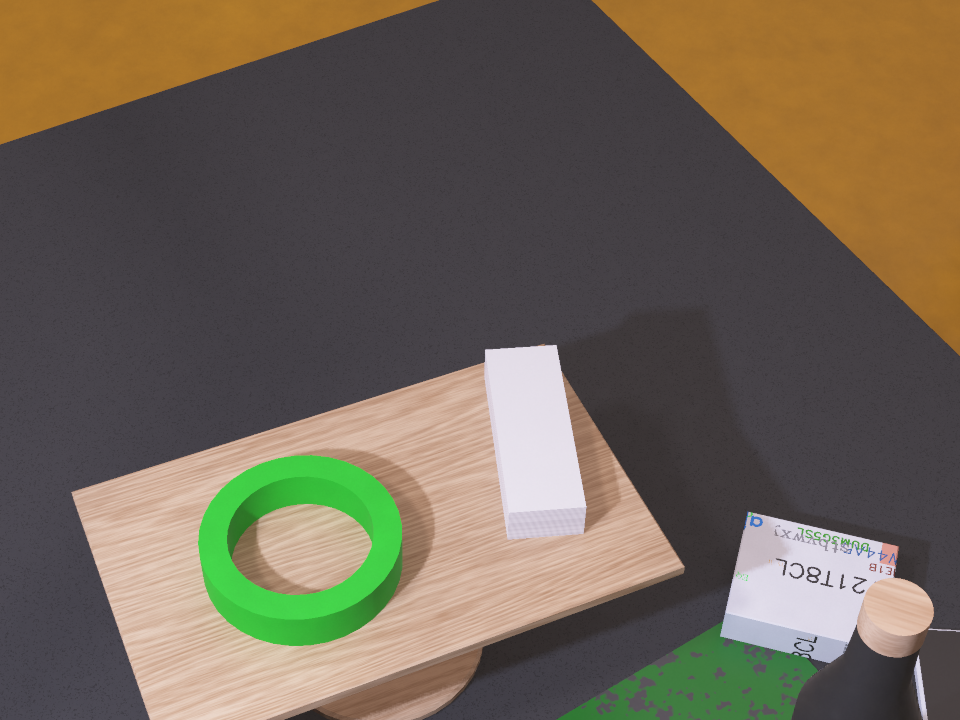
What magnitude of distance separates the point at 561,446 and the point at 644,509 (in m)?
0.06

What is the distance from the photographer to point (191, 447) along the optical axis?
108.2 cm

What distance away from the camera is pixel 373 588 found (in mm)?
853

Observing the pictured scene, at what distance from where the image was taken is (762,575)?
0.99 m

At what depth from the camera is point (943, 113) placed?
2.80 metres

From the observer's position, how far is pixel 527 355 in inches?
37.90

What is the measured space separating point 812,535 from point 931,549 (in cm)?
8.4

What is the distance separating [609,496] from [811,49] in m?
2.14

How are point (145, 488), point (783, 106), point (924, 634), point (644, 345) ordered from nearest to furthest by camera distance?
point (924, 634) < point (145, 488) < point (644, 345) < point (783, 106)

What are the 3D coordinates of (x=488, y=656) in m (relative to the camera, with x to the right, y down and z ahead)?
(0.005, 0.172, 0.980)

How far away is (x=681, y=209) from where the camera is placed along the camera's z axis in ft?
4.07

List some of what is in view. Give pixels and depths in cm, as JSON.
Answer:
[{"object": "box", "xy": [801, 586], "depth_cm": 98.4}]

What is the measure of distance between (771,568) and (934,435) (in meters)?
0.18

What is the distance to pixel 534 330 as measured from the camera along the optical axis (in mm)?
1156

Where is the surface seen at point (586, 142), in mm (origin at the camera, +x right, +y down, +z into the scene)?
(82, -167, 1291)

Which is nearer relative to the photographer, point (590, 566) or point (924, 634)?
point (924, 634)

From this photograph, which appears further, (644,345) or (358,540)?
(644,345)

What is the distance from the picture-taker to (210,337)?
3.763 ft
